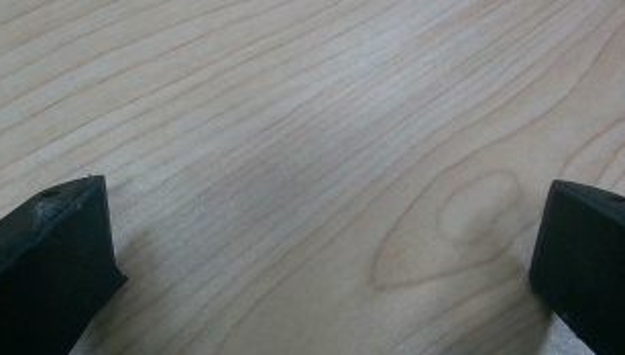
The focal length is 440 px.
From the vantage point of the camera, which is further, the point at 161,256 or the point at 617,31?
the point at 617,31

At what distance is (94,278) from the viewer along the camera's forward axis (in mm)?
76

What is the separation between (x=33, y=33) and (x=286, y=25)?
72mm

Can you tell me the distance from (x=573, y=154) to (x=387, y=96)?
0.156 ft

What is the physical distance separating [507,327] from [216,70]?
0.09 meters

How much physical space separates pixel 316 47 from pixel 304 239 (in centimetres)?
5.6

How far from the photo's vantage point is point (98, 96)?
0.368ft

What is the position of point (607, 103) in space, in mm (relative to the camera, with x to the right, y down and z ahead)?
(78, -20, 122)

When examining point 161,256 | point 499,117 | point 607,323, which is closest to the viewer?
point 607,323

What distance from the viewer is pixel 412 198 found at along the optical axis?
0.11 metres

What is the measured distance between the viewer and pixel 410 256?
100mm

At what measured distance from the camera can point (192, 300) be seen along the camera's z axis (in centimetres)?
9.2

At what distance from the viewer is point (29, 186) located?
0.329 feet

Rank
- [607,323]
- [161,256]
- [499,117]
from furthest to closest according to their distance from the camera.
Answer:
1. [499,117]
2. [161,256]
3. [607,323]

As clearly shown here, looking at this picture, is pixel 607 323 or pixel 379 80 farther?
pixel 379 80

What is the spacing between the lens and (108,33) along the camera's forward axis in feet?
0.40

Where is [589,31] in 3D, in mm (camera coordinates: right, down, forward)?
(80, -42, 133)

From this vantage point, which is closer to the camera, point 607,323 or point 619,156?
point 607,323

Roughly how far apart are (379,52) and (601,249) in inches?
2.92

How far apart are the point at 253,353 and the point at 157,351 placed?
19 mm

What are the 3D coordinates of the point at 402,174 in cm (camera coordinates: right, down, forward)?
(2.1, -0.1, 10.8)

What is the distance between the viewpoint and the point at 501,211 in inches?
4.17

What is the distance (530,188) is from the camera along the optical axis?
10.9cm
